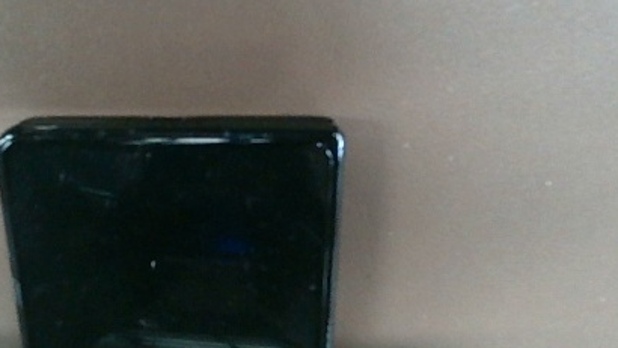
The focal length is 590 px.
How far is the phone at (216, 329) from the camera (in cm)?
12.8
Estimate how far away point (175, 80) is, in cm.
12.0
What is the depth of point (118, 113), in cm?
12.3
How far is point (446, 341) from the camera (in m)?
0.139
